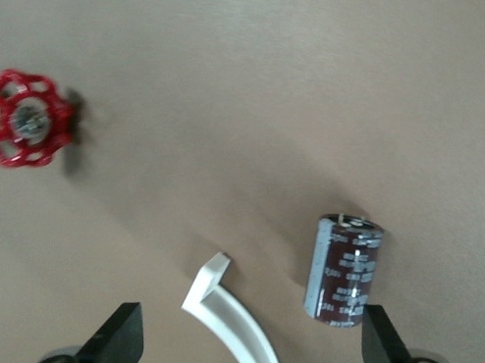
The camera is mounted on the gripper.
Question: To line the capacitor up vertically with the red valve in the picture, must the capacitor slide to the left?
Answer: Yes.

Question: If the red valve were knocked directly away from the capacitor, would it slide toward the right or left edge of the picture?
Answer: Left.

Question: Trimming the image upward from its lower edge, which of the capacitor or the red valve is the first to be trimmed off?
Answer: The capacitor.

